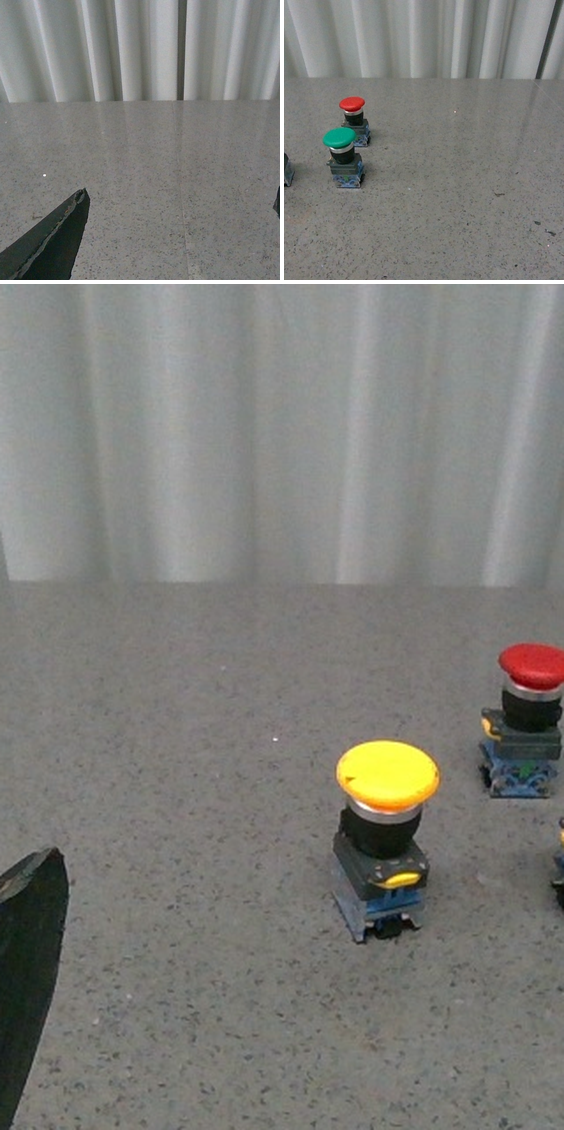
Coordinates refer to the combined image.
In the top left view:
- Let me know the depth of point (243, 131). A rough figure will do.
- 47 centimetres
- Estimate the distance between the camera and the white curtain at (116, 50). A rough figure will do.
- 64 centimetres
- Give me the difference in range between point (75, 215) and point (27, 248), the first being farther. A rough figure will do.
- 2 centimetres
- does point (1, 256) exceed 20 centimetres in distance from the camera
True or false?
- False
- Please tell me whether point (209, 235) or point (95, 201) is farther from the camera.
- Point (95, 201)
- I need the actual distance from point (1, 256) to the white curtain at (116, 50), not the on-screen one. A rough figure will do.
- 64 centimetres
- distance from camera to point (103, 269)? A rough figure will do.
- 24 centimetres
